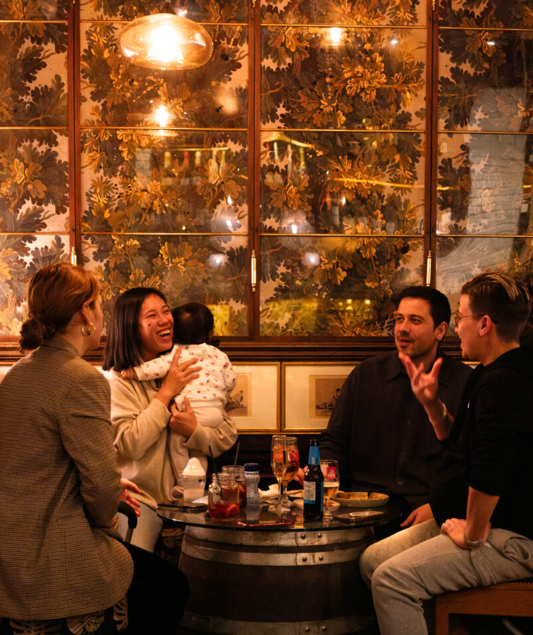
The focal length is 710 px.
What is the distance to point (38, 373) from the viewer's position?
212 cm

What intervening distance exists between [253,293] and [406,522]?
1802 mm

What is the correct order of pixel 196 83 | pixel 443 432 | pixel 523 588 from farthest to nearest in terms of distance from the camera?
pixel 196 83 → pixel 443 432 → pixel 523 588

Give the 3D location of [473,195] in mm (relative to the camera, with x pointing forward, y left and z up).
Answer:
(4510, -1305, 775)

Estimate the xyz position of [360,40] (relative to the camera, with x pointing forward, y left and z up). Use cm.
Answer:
(446, -59, 173)

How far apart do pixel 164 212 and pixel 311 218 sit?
3.01 feet

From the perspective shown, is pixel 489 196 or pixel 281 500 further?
pixel 489 196

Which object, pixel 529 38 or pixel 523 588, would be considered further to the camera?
pixel 529 38

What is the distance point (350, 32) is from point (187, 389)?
2538 millimetres

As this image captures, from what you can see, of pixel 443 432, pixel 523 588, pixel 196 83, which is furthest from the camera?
pixel 196 83

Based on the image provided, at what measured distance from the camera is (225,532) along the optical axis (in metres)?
2.63

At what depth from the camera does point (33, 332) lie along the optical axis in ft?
7.08

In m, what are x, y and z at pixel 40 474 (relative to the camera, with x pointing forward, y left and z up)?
(2.04, 0.65, -0.45)

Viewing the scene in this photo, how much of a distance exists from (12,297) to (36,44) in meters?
1.58

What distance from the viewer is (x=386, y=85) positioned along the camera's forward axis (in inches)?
176

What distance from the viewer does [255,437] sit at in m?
4.40

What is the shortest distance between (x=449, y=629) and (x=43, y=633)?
1.49 m

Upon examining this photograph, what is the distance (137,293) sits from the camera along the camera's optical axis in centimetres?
353

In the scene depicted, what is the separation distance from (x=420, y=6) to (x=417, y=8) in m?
0.02

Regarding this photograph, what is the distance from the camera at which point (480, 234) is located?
4.51 metres

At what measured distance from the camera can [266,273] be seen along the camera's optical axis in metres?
4.46

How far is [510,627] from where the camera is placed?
3.20 metres

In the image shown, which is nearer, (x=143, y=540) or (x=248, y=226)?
(x=143, y=540)
